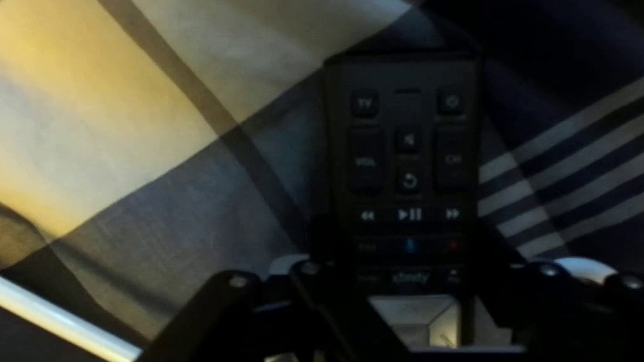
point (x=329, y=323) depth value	0.094 m.
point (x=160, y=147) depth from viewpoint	0.157 m.
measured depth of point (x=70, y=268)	0.156 m.
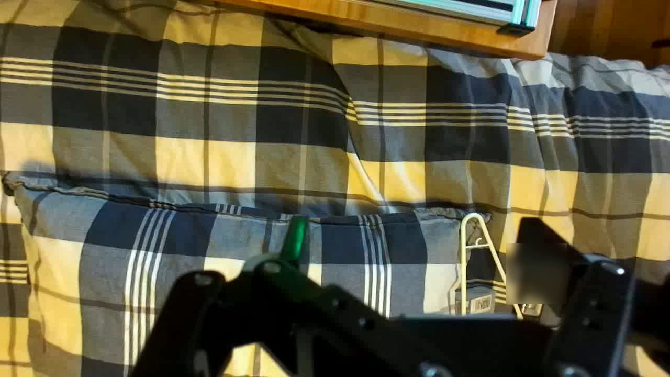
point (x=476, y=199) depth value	0.662 m.
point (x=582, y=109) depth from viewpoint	0.668 m.
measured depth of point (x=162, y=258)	0.514 m.
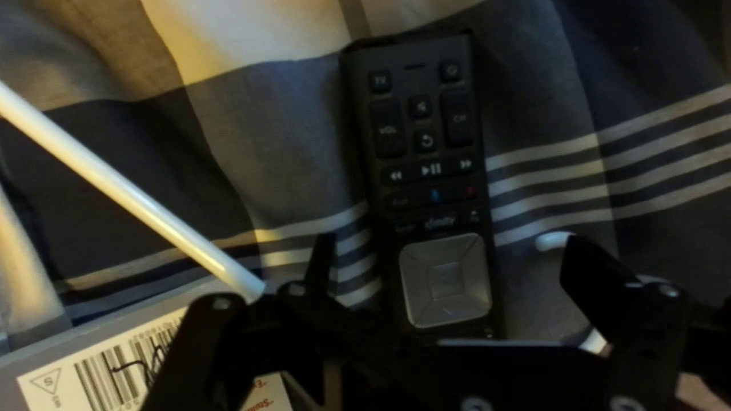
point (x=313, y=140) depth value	0.157 m.
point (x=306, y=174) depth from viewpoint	0.158 m.
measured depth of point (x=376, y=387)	0.081 m.
